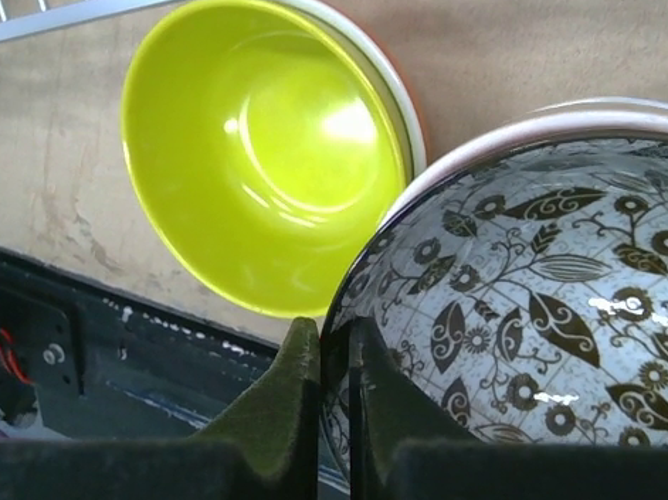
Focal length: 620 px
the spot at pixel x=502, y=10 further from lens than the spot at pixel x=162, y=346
no

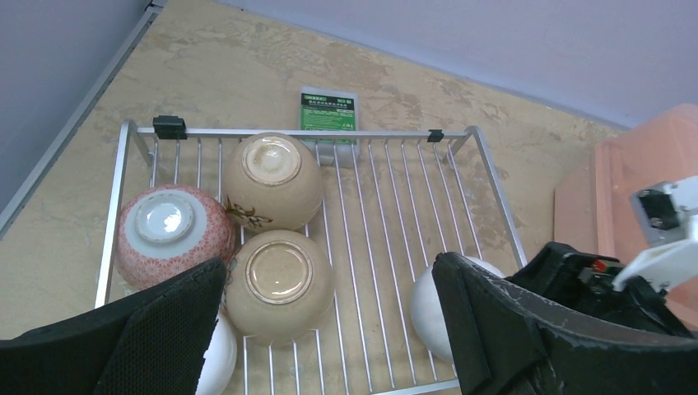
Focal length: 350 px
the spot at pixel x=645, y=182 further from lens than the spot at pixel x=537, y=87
no

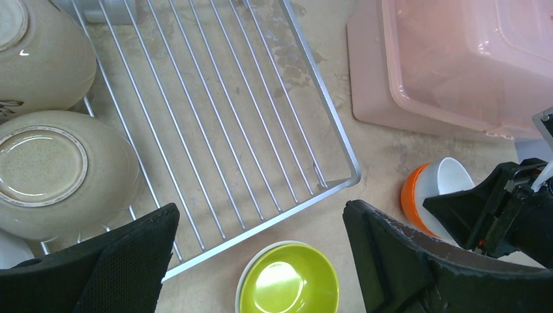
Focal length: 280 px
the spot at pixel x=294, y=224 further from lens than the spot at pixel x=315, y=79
yes

